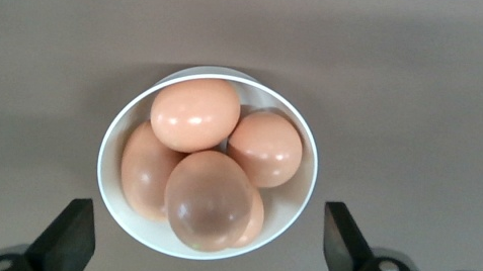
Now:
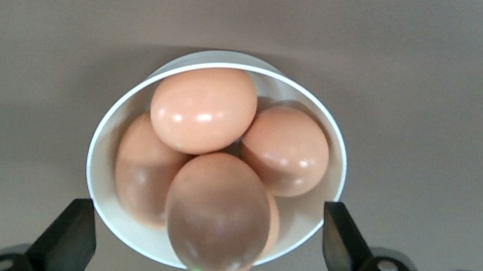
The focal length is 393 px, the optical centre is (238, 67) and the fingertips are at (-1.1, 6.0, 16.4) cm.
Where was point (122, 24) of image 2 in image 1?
[124, 46]
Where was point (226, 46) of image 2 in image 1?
[213, 62]
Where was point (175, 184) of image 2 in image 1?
[173, 177]
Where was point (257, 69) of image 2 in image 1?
[240, 79]
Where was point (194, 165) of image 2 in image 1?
[188, 161]
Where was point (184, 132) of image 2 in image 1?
[179, 134]
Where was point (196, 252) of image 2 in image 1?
[192, 231]
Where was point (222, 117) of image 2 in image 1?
[210, 120]
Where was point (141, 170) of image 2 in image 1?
[143, 169]
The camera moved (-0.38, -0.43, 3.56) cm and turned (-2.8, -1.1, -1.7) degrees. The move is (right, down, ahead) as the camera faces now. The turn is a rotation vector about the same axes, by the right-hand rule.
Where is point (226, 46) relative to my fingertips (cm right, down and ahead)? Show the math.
Same point in image 1: (213, 62)
Lens distortion: small
Corrected for the turn = (213, 62) rotated by (2.8, 1.1, 1.7) degrees = (221, 42)
Parallax in x = 221 - 226 = -5 px, too small to triangulate
Depth ≈ 20.2 cm
Right of the camera = (x - centre x) × depth / focal length = (226 - 238) × 20.2 / 393 = -0.6 cm
Down from the camera = (y - centre y) × depth / focal length = (46 - 67) × 20.2 / 393 = -1.1 cm
From the fingertips = (right, down, depth) - fingertips = (-0.6, -1.1, 20.2) - (-1.1, 6.0, 16.4) = (0.5, -7.1, 3.8) cm
Between the fingers? no
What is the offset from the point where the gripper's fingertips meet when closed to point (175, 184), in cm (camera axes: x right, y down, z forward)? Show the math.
Same point in image 1: (173, 177)
Lens distortion: small
Corrected for the turn = (173, 177) rotated by (2.8, 1.1, 1.7) degrees = (179, 154)
Parallax in y = 154 - 184 = -30 px
Pixels from centre = 154 - 67 = 87 px
Depth = (focal length × move down - pixels from centre × move ahead) / parallax = (393 × (-0.43) - 87 × 3.56) / (-30) = (-168.99 - 309.72) / (-30) = -478.71 / (-30) = 16.0 cm
Right of the camera = (x - centre x) × depth / focal length = (175 - 238) × 16.0 / 393 = -2.6 cm
Down from the camera = (y - centre y) × depth / focal length = (184 - 67) × 16.0 / 393 = 4.8 cm
From the fingertips = (right, down, depth) - fingertips = (-2.6, 4.8, 16.0) - (-1.1, 6.0, 16.4) = (-1.5, -1.2, -0.4) cm
Between the fingers? maybe
